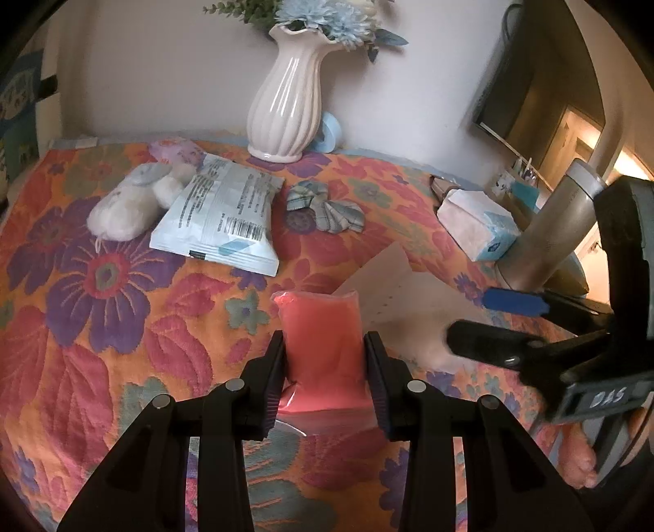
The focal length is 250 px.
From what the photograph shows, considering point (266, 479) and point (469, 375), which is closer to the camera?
point (266, 479)

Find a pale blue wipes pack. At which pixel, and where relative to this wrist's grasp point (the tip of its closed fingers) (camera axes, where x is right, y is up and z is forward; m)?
(220, 216), offset (-0.065, 0.071, 0.017)

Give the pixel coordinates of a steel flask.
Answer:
(560, 228)

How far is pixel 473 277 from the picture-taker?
24.7 cm

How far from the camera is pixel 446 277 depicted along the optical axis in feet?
0.75

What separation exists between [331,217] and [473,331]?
143 mm

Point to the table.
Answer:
[102,327]

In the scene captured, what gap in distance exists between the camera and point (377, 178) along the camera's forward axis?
0.34m

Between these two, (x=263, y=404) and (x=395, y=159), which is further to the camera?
(x=395, y=159)

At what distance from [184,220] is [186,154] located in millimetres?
116

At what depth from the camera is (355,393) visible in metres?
0.10

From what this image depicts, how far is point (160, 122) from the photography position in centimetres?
26.8

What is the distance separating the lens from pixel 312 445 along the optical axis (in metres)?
0.10

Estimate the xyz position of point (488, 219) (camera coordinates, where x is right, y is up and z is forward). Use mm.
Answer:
(189, 62, 240)

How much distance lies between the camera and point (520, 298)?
151mm

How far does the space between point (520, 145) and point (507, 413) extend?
2.079 feet

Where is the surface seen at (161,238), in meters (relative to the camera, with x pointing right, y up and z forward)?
(-0.105, 0.023, 0.137)

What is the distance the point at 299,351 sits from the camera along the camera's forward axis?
0.323ft

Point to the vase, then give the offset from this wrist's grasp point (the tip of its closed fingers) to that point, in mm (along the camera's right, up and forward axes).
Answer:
[285,107], offset (-41, 213, 94)

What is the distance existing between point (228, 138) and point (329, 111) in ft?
0.59

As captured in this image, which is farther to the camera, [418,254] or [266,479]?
[418,254]
